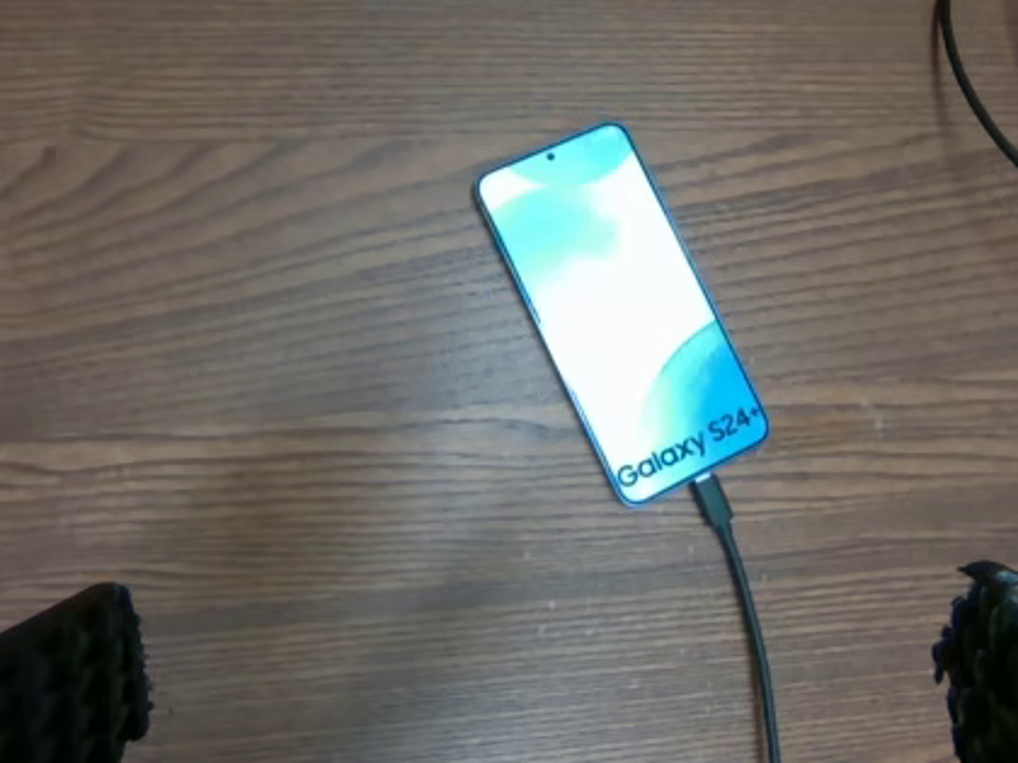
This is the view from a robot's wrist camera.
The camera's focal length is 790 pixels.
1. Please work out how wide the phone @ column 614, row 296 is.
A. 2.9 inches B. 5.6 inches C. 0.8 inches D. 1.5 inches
A
